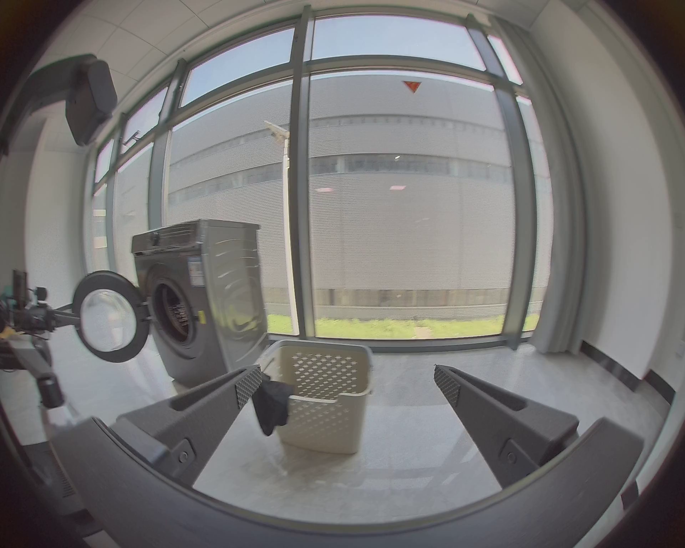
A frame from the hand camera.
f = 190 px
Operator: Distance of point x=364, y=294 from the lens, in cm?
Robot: Depth: 114.2 centimeters.
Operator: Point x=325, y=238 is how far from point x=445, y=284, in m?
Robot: 0.798 meters
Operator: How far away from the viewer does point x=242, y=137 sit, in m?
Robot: 1.078 meters, roughly.
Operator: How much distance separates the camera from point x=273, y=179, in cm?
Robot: 110.3 centimeters or so.
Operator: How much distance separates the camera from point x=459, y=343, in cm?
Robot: Maybe 110.0 centimeters.
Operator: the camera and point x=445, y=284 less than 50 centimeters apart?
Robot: No
